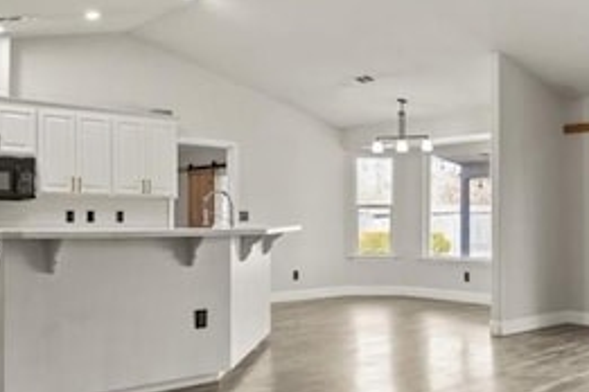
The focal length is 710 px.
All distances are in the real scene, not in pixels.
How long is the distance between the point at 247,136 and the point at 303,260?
1.89m

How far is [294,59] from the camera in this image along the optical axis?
8222 mm

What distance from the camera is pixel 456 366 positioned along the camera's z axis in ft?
17.3

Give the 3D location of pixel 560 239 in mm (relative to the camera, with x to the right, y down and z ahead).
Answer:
(2844, 468, 7258)

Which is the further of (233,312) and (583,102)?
(583,102)

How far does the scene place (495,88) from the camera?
6.69 metres

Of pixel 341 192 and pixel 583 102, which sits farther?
pixel 341 192

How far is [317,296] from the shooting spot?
1001 centimetres

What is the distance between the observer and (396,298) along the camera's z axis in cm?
977

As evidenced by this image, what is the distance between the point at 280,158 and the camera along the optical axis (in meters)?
9.82

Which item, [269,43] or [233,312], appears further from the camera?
[269,43]

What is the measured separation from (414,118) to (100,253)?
19.5 ft

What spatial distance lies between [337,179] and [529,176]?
12.9 ft

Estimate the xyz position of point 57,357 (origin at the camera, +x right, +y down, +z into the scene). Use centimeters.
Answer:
(-133, 93, 430)

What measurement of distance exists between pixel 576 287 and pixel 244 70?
15.4 feet

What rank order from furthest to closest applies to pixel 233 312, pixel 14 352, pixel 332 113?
pixel 332 113 > pixel 233 312 > pixel 14 352

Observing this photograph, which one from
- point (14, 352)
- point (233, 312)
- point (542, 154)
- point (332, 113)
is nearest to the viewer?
point (14, 352)

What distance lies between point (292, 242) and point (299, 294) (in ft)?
2.38

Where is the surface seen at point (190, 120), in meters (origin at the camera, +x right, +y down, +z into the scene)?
(-1.21, -0.91, 8.99)

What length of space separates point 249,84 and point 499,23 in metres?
4.04

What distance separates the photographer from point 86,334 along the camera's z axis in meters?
4.40

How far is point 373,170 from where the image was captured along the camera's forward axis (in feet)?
34.0

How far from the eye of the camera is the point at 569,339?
631 centimetres
